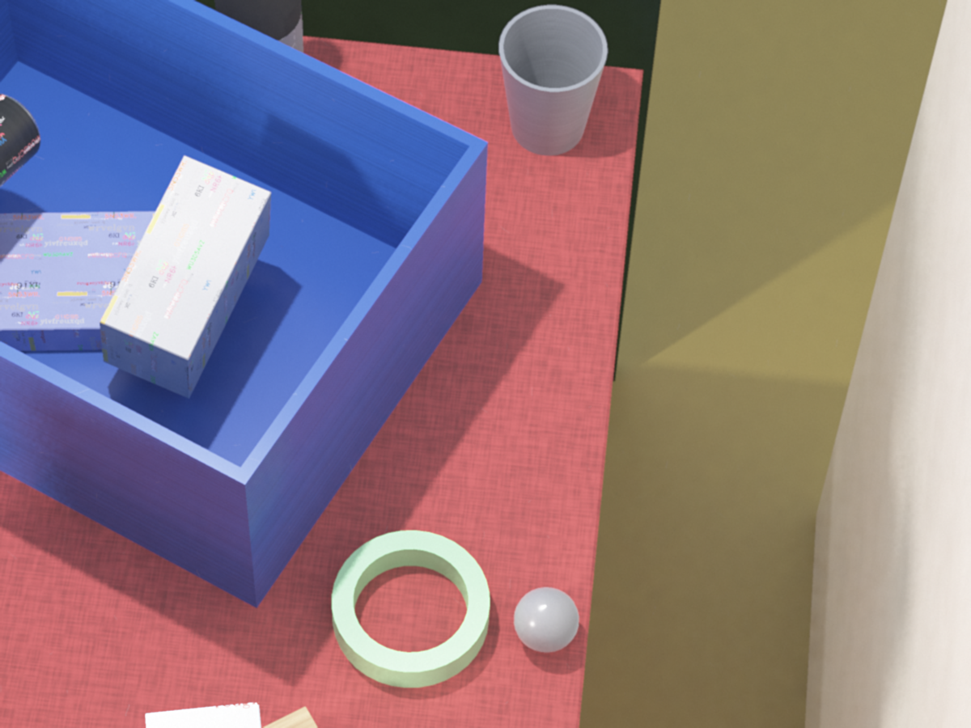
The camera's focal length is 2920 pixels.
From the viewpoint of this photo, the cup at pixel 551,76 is 214 cm away.
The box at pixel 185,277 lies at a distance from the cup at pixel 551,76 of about 35 cm.
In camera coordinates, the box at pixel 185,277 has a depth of 194 cm.
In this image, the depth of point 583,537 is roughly 197 cm.
